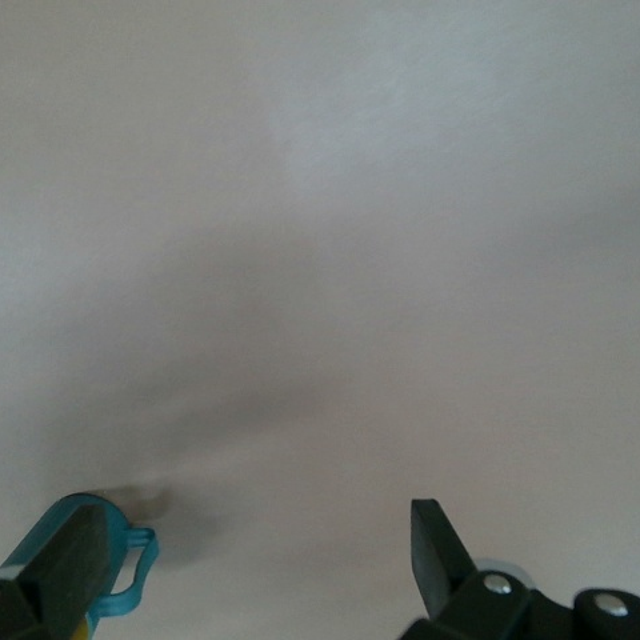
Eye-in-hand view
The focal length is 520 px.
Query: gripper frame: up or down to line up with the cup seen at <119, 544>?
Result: It's down in the gripper's frame.
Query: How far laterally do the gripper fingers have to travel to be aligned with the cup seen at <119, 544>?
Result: 5.0 in to the left.
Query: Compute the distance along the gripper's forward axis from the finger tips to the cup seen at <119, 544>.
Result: Estimated 9.1 in.
